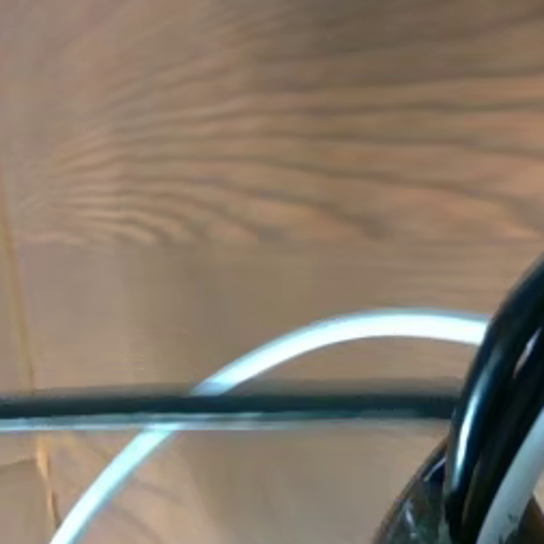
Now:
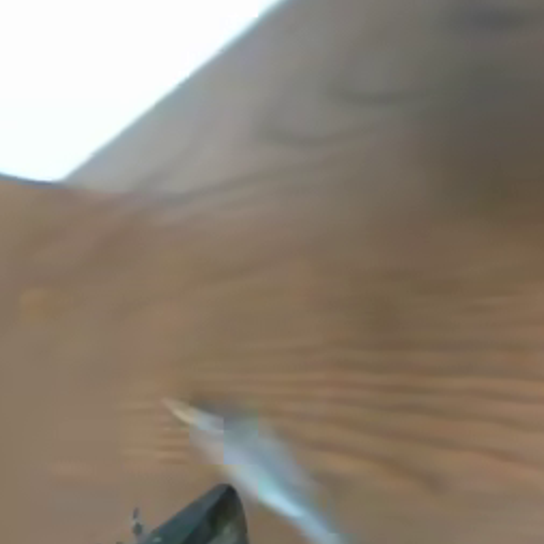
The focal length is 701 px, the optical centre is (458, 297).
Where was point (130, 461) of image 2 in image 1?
[87, 223]
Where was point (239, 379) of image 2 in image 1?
[165, 119]
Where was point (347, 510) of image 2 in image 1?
[288, 265]
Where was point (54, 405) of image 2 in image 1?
[15, 168]
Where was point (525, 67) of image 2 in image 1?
out of view
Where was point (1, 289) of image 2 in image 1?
out of view
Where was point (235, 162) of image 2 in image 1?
out of view
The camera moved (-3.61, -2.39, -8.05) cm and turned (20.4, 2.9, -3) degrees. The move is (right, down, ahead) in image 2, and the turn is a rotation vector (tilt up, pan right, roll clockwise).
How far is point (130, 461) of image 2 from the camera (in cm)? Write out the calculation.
Match in image 1: (87, 223)
Lens distortion: small
Corrected for the turn = (87, 223) rotated by (-20.4, -2.9, 3) degrees = (29, 456)
Shift in x = 29 - 130 = -101 px
Pixels from centre = 29 - 458 = -429 px
Depth = (focal length * move right - pixels from centre * move ahead) / shift = (701 * (-3.61) - (-429) * (-8.05)) / (-101) = (-2530.61 - 3453.45) / (-101) = -5984.06 / (-101) = 59.2 cm
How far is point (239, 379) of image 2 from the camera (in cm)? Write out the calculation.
Match in image 1: (165, 119)
Lens distortion: small
Corrected for the turn = (165, 119) rotated by (-20.4, -2.9, 3) degrees = (135, 356)
Shift in x = 135 - 239 = -104 px
Pixels from centre = 135 - 458 = -323 px
Depth = (focal length * move right - pixels from centre * move ahead) / shift = (701 * (-3.61) - (-323) * (-8.05)) / (-104) = (-2530.61 - 2600.15) / (-104) = -5130.76 / (-104) = 49.3 cm
